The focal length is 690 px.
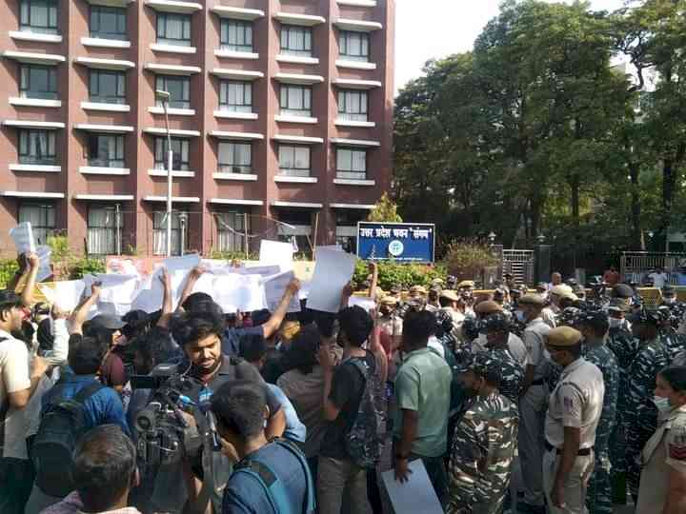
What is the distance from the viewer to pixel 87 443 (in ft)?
7.50

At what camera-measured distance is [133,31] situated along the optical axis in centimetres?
2917

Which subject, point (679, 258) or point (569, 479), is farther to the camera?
point (679, 258)

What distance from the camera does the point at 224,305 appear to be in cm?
691

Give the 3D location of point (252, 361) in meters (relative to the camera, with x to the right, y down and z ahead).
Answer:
(-0.55, 0.64, 4.19)

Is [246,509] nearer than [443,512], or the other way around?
[246,509]

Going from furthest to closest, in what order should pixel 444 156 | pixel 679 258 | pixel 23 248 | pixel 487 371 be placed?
pixel 444 156, pixel 679 258, pixel 23 248, pixel 487 371

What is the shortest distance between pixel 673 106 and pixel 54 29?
2464cm

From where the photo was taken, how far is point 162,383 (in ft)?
9.55

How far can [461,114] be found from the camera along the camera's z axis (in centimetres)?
3069

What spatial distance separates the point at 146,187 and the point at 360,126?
10224mm

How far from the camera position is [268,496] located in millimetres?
2381

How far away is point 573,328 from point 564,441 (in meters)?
0.79

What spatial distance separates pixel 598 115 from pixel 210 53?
16.5m

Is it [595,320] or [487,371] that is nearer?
[487,371]

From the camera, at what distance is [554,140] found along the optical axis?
1074 inches

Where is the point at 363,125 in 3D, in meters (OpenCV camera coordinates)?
(0.96, -6.22, 32.31)

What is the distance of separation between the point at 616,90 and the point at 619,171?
3.20 metres

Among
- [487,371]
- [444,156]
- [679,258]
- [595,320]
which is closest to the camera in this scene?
[487,371]

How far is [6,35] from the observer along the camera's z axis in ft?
91.8

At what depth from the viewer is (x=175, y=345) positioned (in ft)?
14.6

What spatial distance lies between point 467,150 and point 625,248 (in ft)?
26.2

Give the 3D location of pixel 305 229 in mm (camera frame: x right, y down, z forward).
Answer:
(-1749, -1262, 31875)
